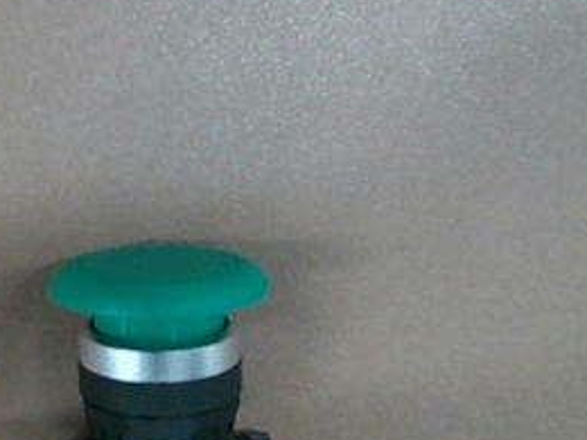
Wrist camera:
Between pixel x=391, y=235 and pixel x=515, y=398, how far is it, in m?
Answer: My estimate is 0.042 metres.
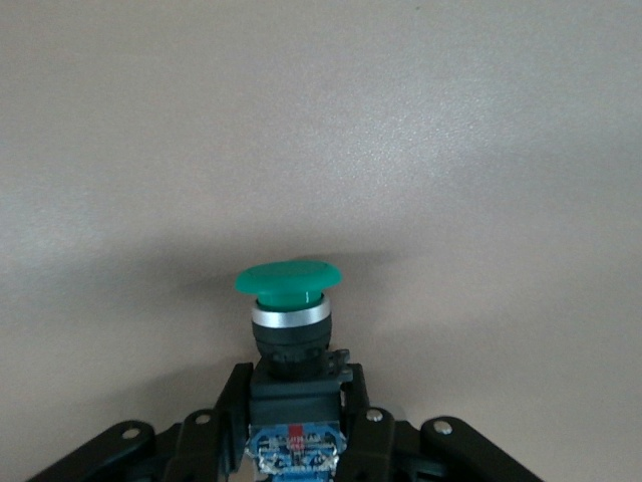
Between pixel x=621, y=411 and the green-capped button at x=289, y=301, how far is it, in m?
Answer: My estimate is 0.164 metres.
